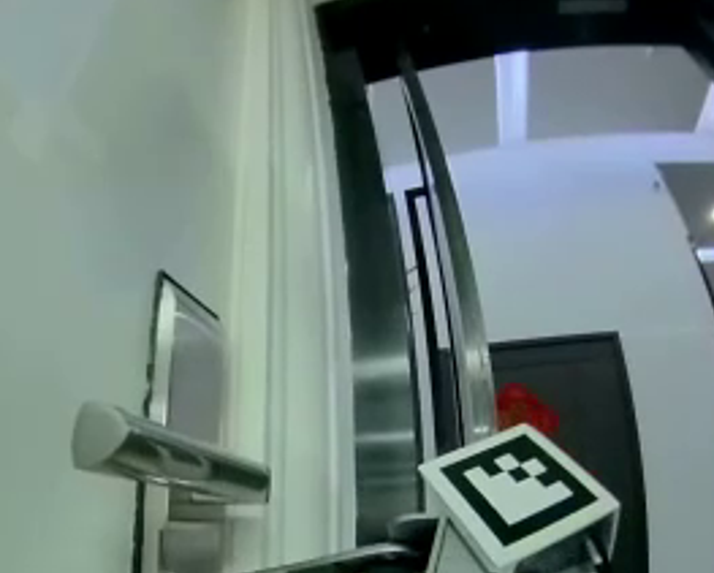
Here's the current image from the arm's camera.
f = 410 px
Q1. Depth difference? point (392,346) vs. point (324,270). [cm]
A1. Approx. 31.8cm.

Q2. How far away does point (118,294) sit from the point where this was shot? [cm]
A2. Approx. 20.1cm.

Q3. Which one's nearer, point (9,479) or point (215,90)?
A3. Point (9,479).

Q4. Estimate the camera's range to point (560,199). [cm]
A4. Approx. 404.6cm.

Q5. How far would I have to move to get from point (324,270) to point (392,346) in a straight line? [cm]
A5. Approx. 35.4cm.

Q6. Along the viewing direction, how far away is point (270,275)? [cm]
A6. Approx. 34.5cm.

